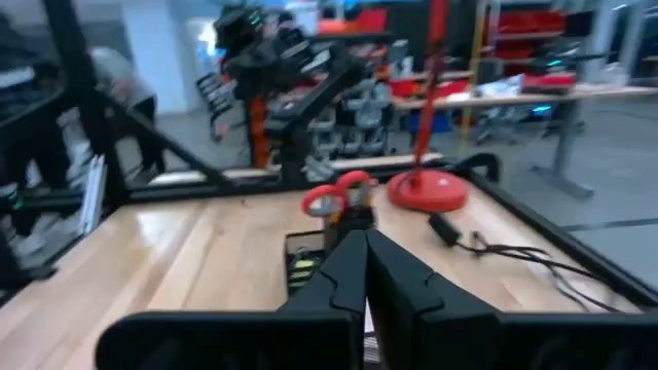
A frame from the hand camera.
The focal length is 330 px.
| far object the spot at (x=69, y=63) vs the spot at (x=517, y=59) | The spot at (x=517, y=59). |
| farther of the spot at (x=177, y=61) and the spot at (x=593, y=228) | The spot at (x=177, y=61). |
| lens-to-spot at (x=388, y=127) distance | 2.28 m. |
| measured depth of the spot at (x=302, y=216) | 0.59 m. |
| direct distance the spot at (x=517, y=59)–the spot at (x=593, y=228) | 2.62 m. |
